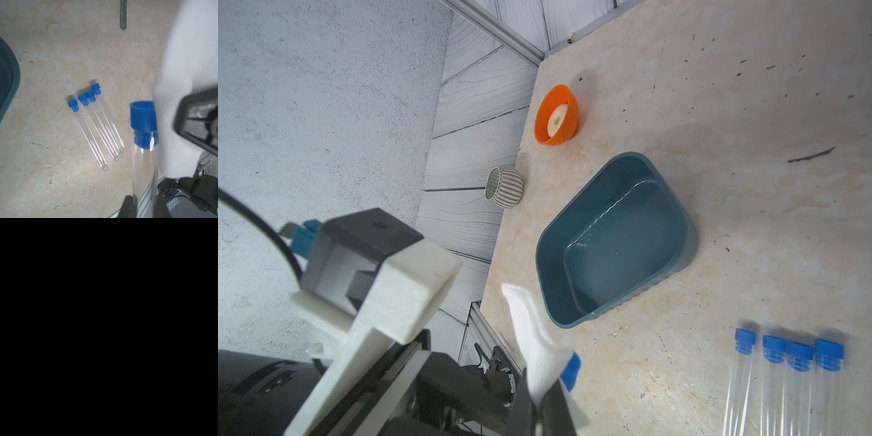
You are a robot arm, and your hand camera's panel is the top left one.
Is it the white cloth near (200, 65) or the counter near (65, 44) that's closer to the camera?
The white cloth
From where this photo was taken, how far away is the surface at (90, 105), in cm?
Around 30.2cm
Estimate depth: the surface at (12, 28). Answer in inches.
Around 10.0in
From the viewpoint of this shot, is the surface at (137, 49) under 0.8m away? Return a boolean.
True
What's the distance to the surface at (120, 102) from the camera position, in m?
Around 0.329m
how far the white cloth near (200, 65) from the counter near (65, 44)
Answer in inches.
Around 11.0in
